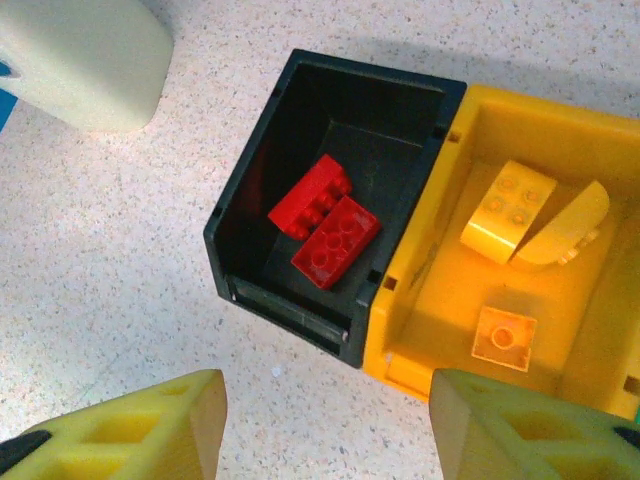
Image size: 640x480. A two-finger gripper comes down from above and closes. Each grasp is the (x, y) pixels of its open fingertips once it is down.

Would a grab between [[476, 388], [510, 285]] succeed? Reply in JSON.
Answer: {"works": true}

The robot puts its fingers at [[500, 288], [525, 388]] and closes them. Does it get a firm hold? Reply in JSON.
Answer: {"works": false, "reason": "blocked"}

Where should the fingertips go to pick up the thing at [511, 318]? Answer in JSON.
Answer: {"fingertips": [[466, 384], [534, 292]]}

